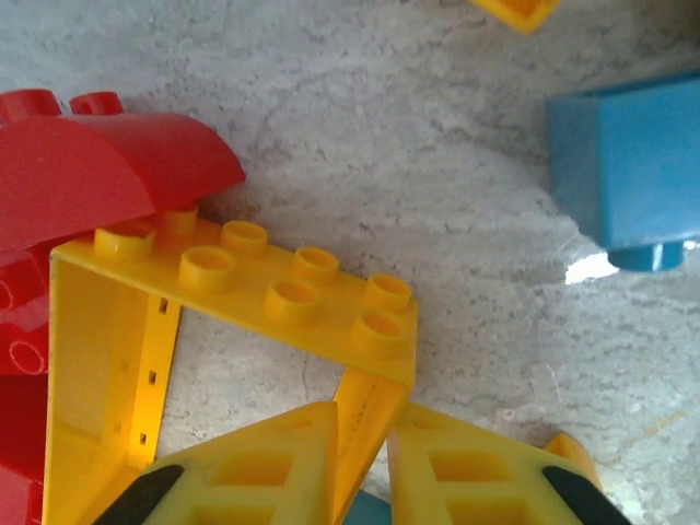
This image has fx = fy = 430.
**Question:** Any idea how far the marbled table at (438,164) is from the legos at (273,295)?
**Answer:** 4.2 centimetres

**Question:** Along the viewing direction, how far away is the marbled table at (438,164)?
**Answer:** 8.6 centimetres

**Question:** From this vantage point, how far off is the legos at (273,295)?
**Answer:** 7.2 centimetres

**Question:** I want to know how far the spot at pixel (48,229) is from the camera.
**Answer:** 7.3 centimetres

**Question:** Give me the depth of the spot at pixel (152,47).
**Answer:** 8.9 centimetres

**Question:** distance camera the spot at pixel (222,58)
**Answer:** 8.7 centimetres

**Question:** How far from the camera would you say the spot at pixel (585,454) is?
**Answer:** 10.1 centimetres

**Question:** Out of the spot at pixel (459,245) and the spot at pixel (276,410), which one is the farther away?
**Answer:** the spot at pixel (276,410)

